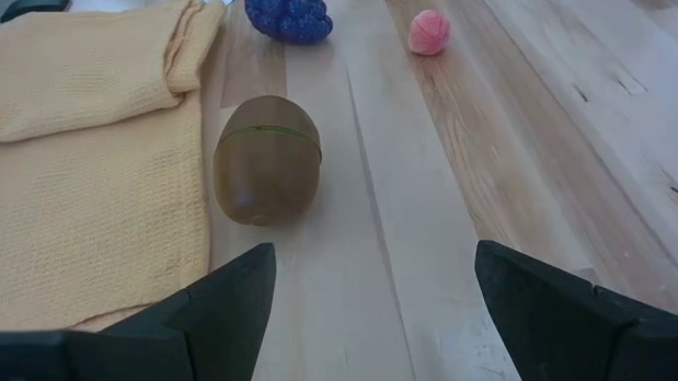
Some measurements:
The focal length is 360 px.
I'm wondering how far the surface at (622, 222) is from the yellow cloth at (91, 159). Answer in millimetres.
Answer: Roughly 290 millimetres
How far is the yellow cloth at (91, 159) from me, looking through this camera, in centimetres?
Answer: Roughly 21.6 centimetres
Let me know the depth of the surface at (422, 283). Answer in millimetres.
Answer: Roughly 158 millimetres
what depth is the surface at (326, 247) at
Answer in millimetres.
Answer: Roughly 173 millimetres
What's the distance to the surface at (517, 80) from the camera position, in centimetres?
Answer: Roughly 22.8 centimetres
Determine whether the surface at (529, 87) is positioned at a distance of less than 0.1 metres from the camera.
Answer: No
